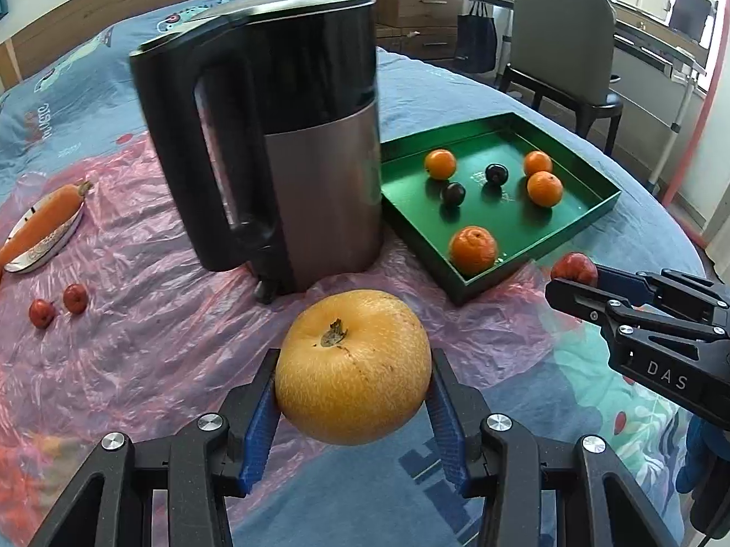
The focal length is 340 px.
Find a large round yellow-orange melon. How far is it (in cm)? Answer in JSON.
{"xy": [354, 356], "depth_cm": 9.1}
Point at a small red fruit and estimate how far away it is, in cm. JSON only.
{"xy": [575, 267], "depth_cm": 16.5}
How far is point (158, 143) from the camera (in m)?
0.134
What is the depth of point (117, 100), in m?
0.735
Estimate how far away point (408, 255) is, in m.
0.315
